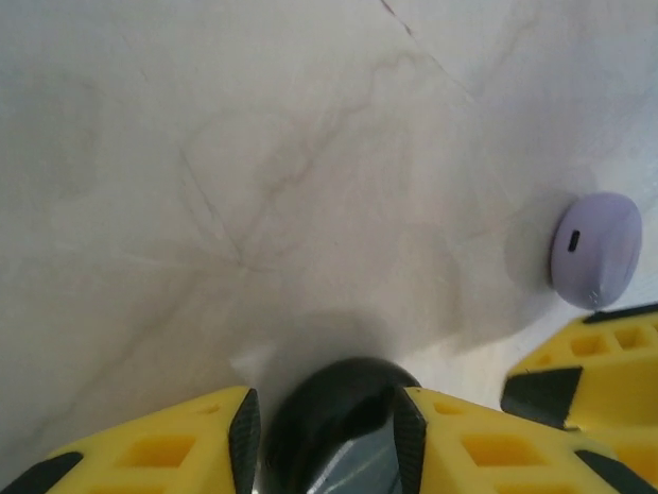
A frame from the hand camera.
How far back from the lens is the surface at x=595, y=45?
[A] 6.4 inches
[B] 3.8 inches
[A] 6.4 inches
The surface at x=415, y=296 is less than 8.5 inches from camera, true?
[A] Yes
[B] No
[A] Yes
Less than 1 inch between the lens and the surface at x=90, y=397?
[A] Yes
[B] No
[B] No
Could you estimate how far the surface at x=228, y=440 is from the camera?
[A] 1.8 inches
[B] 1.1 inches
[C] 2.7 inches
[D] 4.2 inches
[C] 2.7 inches
